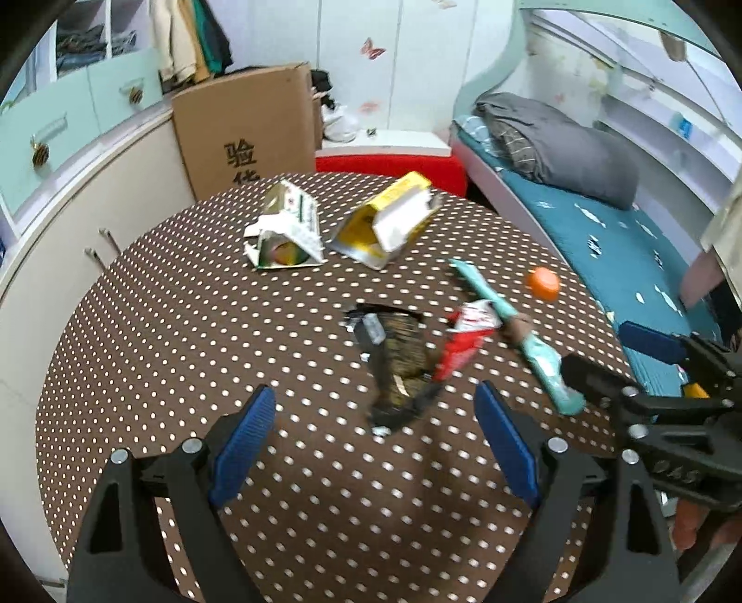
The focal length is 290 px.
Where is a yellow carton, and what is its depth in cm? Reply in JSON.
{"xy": [390, 223], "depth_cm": 20.4}
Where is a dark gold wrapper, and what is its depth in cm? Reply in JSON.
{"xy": [394, 353], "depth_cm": 16.1}
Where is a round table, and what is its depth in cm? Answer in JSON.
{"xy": [186, 325], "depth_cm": 18.6}
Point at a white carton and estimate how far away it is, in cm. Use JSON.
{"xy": [288, 227], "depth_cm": 19.7}
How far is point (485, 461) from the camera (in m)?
0.139
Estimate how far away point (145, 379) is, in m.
0.155
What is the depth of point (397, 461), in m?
0.139
